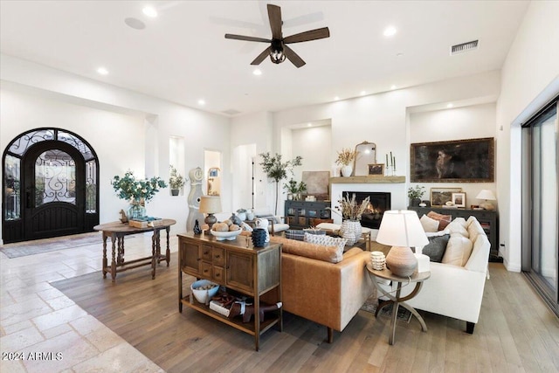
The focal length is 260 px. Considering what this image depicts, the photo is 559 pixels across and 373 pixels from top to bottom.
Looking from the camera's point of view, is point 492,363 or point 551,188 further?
point 551,188

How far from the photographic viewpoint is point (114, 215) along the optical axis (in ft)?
24.6

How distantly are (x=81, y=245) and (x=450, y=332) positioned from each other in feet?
22.3

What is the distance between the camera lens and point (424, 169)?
20.2 ft

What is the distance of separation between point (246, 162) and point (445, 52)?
693 cm

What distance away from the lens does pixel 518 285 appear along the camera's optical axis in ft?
11.6

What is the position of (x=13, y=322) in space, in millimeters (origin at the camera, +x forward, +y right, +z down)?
(2578, -2632, 1349)

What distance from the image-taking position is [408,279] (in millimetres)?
2246

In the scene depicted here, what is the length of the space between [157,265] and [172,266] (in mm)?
266

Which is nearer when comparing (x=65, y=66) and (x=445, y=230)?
(x=445, y=230)

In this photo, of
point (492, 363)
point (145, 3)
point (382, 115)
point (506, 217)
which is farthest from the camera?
point (382, 115)

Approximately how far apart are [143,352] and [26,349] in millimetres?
994

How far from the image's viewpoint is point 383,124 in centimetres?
619

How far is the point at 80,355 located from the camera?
6.91 feet

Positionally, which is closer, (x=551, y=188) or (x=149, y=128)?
(x=551, y=188)

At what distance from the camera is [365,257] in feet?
8.69

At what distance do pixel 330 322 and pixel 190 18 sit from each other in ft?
12.9

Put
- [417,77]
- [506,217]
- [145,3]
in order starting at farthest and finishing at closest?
[417,77], [506,217], [145,3]

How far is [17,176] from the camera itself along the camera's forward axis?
597cm

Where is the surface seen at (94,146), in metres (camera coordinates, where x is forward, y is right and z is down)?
(7.09, -5.03, -1.09)

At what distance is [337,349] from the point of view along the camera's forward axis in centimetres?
220

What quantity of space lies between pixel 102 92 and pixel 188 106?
2.14 meters

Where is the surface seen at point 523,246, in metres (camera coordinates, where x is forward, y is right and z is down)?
(3.99, 3.74, 0.92)
